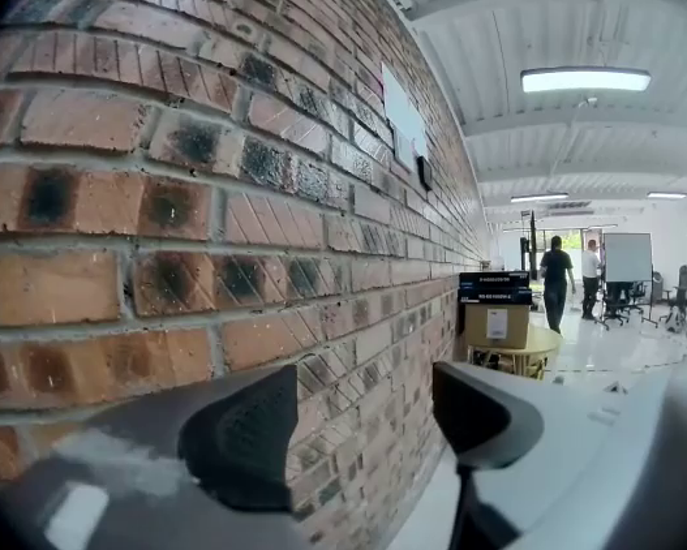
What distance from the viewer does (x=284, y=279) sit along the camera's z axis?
8.06 inches

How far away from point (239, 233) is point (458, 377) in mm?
189

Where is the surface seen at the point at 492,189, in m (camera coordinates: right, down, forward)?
(2.972, -1.722, 3.108)

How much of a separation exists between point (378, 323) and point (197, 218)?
0.301 metres

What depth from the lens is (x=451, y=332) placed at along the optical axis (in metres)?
0.807

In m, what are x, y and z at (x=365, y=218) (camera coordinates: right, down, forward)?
(0.035, -0.092, 0.308)

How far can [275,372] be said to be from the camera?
0.255ft

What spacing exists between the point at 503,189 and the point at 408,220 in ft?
14.199

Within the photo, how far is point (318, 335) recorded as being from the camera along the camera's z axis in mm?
239

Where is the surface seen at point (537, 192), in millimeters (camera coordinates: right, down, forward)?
(3978, -1698, 2738)

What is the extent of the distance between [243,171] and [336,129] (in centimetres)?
17.3

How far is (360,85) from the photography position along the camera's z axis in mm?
293

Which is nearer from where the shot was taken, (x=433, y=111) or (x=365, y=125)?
(x=365, y=125)

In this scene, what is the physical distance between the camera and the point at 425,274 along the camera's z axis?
0.522 metres

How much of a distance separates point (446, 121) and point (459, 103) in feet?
3.673

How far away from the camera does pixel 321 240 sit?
24.1cm

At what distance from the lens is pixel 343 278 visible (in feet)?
0.894

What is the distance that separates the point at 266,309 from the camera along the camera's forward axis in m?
0.189

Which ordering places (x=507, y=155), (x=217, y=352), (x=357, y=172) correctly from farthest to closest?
(x=507, y=155) > (x=357, y=172) > (x=217, y=352)

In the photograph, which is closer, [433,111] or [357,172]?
[357,172]

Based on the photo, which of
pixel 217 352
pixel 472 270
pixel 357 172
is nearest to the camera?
pixel 217 352

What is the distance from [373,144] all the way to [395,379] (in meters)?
0.490

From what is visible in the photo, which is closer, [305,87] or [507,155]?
[305,87]
